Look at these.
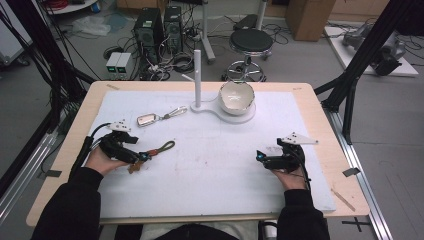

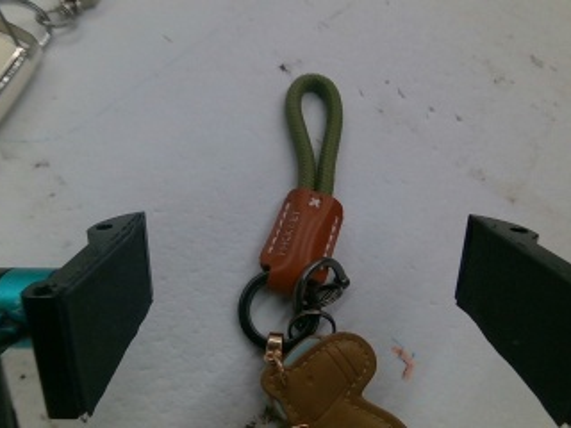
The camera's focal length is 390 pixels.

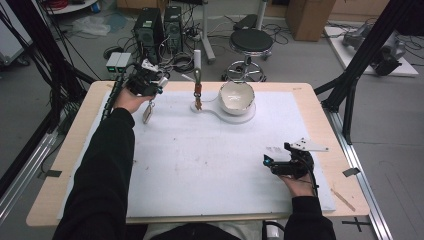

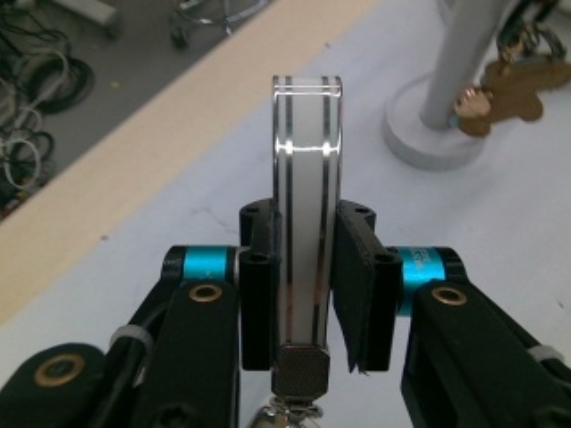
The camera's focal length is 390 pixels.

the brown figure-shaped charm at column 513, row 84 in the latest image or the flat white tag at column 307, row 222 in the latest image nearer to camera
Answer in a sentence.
Out of the brown figure-shaped charm at column 513, row 84 in the latest image and the flat white tag at column 307, row 222 in the latest image, closest to the camera is the flat white tag.

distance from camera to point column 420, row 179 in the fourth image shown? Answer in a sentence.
The depth of point column 420, row 179 in the fourth image shown is 8.8 in.

